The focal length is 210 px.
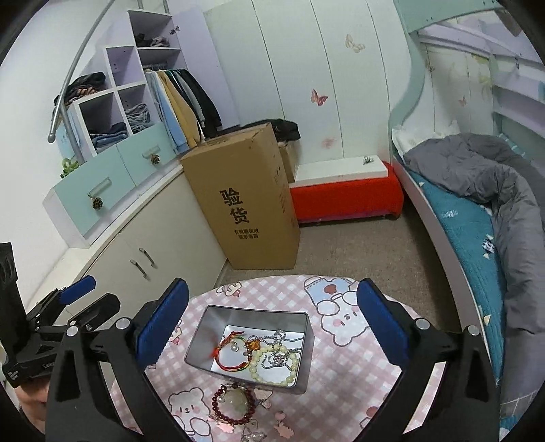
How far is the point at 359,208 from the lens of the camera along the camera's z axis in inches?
53.25

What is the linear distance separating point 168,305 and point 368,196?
1387 mm

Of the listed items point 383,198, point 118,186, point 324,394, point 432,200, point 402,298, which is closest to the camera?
point 324,394

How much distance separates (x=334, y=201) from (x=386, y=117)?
76.4 centimetres

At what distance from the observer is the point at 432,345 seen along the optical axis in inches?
1.87

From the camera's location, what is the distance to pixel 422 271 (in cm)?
96.4

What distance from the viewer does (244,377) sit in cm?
22.8

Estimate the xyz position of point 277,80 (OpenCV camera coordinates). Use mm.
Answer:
(37, -997, 1245)

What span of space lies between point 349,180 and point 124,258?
4.303 feet

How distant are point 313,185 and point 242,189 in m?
0.535

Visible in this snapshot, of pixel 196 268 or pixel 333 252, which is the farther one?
pixel 333 252

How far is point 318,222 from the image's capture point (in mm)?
1584

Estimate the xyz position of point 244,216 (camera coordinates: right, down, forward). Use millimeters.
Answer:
(-149, -26, 1131)

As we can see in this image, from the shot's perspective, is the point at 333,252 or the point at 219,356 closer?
the point at 219,356

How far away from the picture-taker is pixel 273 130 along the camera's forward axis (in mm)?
1186

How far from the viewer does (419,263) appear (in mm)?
1016

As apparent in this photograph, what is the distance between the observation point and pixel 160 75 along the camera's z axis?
889 millimetres

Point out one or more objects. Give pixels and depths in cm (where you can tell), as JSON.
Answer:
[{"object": "metal tin", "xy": [249, 343], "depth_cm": 26.9}, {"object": "dark red bead bracelet", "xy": [235, 403]}]
